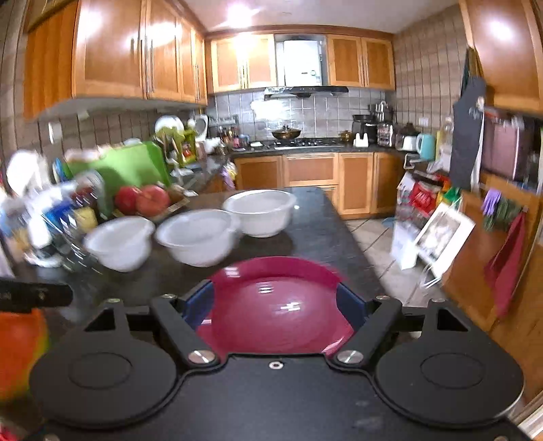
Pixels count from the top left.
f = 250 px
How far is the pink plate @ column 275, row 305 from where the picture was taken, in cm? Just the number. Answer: 29.1
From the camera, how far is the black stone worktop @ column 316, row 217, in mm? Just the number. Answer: 538
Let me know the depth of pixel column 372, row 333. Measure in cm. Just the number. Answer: 6.5
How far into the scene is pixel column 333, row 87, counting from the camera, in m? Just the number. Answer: 2.432
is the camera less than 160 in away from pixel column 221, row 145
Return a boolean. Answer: True
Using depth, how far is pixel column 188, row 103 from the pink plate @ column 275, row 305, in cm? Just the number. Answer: 223.4
